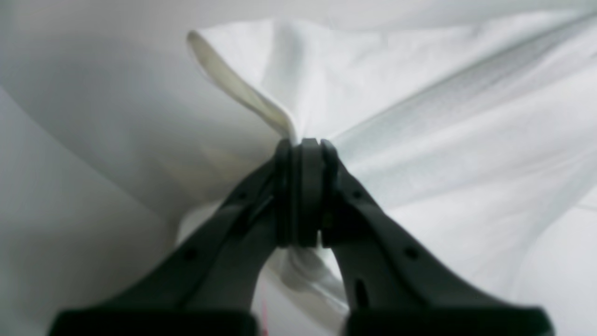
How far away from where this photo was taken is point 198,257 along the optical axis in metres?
0.061

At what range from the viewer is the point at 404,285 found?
0.179 feet
